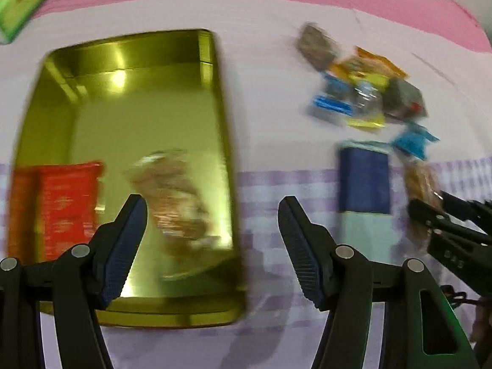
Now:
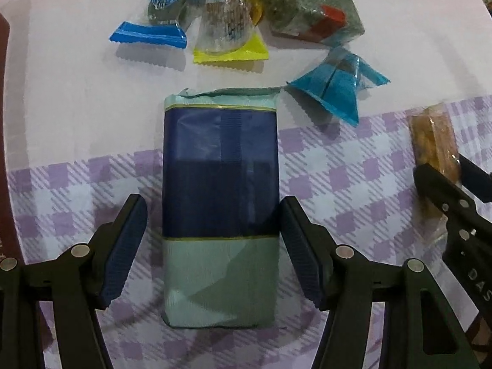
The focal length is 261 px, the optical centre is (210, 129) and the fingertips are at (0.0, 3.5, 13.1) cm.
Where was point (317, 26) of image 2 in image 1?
[406, 112]
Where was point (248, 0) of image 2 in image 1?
[376, 94]
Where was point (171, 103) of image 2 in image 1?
[347, 144]
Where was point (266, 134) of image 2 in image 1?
[385, 166]
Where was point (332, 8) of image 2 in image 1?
[415, 103]
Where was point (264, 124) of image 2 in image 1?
[384, 161]
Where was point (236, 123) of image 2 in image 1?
[375, 159]
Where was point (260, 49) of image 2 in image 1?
[381, 122]
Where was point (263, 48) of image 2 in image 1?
[382, 122]
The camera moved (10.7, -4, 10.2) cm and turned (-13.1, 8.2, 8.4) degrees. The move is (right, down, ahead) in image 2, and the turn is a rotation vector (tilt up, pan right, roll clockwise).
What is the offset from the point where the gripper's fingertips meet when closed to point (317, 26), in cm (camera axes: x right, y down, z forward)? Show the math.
In image 1: (406, 112)
Lens distortion: too large to triangulate
Depth ≈ 13.4 cm
Right of the camera ≈ 6.2 cm
Down from the camera ≈ -6.0 cm
Offset = (right, down, depth) − fingertips = (6.2, -6.0, 13.4) − (0.0, 3.5, 13.1) = (6.2, -9.5, 0.3) cm
Between the fingers? no
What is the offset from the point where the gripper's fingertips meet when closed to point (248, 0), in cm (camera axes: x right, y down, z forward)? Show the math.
In image 1: (376, 94)
Lens distortion: too large to triangulate
Depth ≈ 13.6 cm
Right of the camera ≈ 2.2 cm
Down from the camera ≈ -7.4 cm
Offset = (right, down, depth) − fingertips = (2.2, -7.4, 13.6) − (0.0, 3.5, 13.1) = (2.2, -10.9, 0.5) cm
Between the fingers? no
